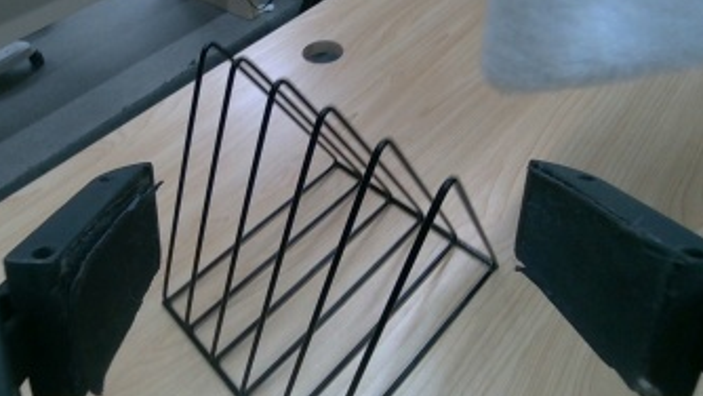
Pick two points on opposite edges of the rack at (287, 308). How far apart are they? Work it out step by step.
Physical span: about 24.7 cm
Edges: (177, 193), (436, 342)
Span in the image = sqrt((436 - 177)^2 + (342 - 193)^2) = 299 px
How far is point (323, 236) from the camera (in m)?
0.367
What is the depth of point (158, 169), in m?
0.443
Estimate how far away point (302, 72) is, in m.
0.522
